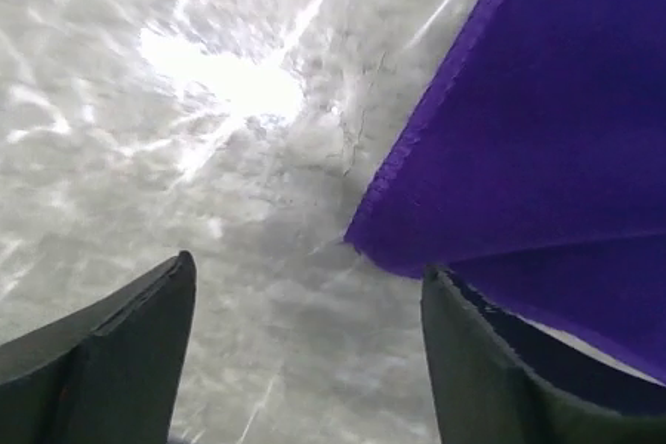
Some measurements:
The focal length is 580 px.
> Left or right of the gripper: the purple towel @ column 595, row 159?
Right.
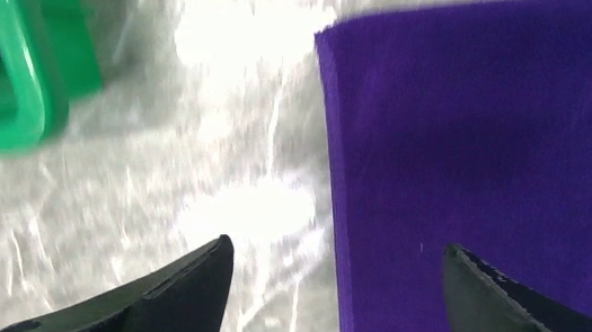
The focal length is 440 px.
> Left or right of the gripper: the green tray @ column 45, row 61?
Left.
